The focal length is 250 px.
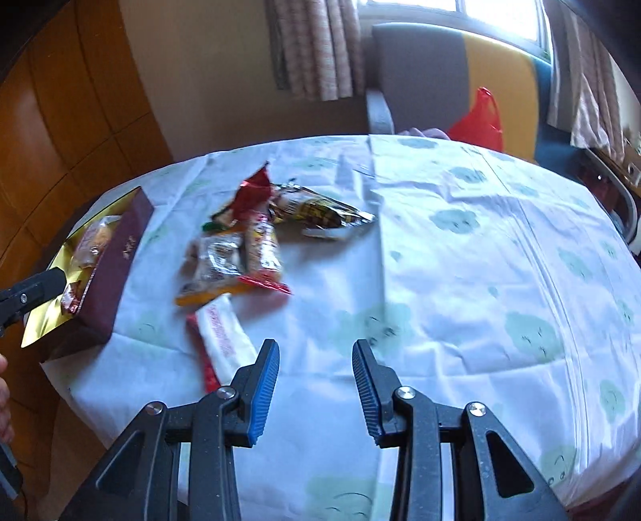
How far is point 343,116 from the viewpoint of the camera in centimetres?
112.2

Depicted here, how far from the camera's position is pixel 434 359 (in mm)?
156

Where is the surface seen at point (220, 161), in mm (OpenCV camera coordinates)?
(-188, -234, 422)

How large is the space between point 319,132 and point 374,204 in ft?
3.999

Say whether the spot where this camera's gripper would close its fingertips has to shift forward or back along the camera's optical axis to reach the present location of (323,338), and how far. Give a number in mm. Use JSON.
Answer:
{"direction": "forward", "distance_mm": 52}

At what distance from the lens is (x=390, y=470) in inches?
4.48

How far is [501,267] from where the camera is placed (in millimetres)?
195

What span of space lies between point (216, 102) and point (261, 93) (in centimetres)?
31.6

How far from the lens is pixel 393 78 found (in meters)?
0.690

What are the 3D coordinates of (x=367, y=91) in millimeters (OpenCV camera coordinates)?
(217, -783, 785)

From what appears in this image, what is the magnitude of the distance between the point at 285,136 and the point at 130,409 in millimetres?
1489

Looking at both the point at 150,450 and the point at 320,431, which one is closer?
the point at 150,450

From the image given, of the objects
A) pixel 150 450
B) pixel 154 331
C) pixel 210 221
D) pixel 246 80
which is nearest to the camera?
pixel 150 450

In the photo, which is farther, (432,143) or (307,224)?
(432,143)

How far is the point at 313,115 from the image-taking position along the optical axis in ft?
3.756

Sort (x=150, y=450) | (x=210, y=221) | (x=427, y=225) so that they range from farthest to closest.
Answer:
(x=210, y=221), (x=427, y=225), (x=150, y=450)

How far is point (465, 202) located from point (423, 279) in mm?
148

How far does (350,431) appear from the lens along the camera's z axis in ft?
0.443

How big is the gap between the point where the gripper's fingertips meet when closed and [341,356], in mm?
48

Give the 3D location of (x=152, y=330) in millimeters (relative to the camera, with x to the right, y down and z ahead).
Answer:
(-163, 51, 203)

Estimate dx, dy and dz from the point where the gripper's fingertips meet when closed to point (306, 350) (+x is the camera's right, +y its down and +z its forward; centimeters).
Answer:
(-0.8, 1.6, 4.7)

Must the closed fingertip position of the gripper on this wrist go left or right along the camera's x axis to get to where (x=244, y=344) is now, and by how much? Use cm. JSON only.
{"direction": "left", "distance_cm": 5.5}

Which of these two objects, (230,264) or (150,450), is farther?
(230,264)

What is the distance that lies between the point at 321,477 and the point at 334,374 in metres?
0.074

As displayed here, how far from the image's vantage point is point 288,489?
4.50 inches

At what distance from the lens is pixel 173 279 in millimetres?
242

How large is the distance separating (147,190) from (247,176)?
282 millimetres
